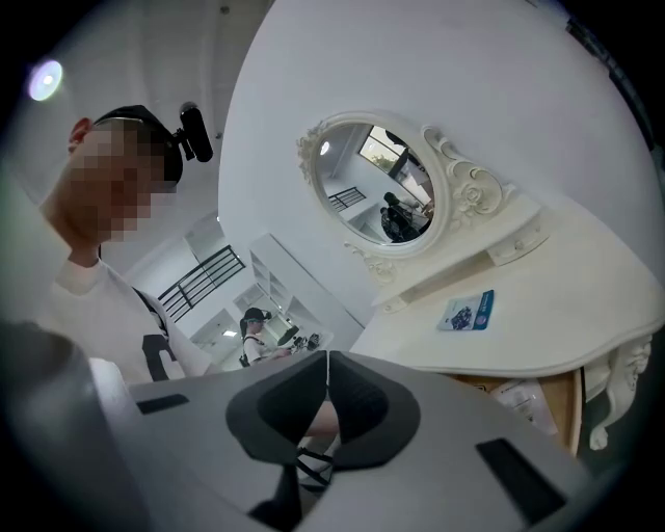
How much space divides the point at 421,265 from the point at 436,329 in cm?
30.3

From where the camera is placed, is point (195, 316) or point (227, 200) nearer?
point (227, 200)

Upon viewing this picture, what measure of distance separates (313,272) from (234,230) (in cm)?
181.2

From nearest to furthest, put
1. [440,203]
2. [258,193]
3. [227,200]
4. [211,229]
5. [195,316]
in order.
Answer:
[440,203]
[258,193]
[227,200]
[195,316]
[211,229]

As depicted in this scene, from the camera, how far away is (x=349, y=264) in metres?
1.015

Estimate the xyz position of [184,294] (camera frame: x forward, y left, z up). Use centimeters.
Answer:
(269.7, 314.1, -46.9)

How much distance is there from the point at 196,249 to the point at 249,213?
3070mm

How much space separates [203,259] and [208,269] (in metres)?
0.415

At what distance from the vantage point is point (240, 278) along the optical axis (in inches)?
122.01

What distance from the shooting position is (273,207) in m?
1.173

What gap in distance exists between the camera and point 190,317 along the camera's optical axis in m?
2.542

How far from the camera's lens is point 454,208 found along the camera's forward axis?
1.325 feet

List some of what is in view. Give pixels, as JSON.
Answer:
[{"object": "oval mirror", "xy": [379, 187]}]

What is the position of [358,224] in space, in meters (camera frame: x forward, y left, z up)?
(0.754, -0.148, 0.238)

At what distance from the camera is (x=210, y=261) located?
3.225 metres

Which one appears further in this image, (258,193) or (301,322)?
(301,322)

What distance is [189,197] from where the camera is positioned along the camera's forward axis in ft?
9.787

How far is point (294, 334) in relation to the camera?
2451mm
